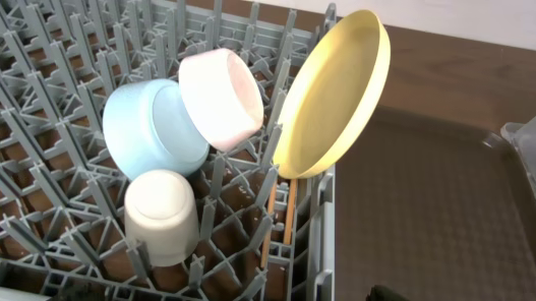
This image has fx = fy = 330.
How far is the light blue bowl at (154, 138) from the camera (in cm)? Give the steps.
True size: about 8.5 cm
Edges: (109, 153), (187, 114)
Apparent size = sqrt((187 - 109)^2 + (153 - 114)^2) = 87 px
Depth = focal length * true size / apparent size = 330 * 8.5 / 87 = 32.2 cm
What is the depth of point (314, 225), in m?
0.331
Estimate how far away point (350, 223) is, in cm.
40.4
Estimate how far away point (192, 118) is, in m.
0.336
